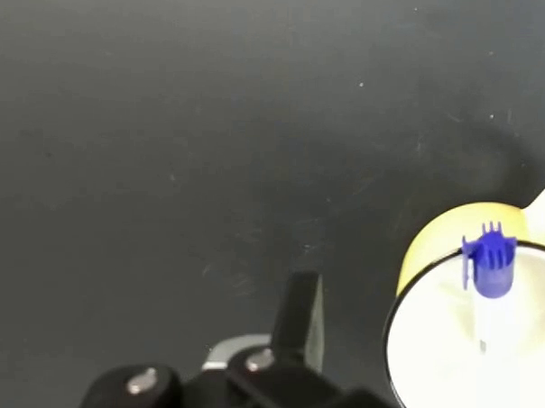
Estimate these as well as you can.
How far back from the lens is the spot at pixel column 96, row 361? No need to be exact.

39 cm.

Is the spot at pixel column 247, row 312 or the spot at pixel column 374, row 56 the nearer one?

The spot at pixel column 374, row 56.

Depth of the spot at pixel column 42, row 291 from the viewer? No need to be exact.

39 cm.

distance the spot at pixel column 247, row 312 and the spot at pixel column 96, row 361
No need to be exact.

9 cm.

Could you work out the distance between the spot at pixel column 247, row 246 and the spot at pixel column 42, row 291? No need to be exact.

12 cm.

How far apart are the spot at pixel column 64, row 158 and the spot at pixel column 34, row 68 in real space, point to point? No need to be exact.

5 cm.

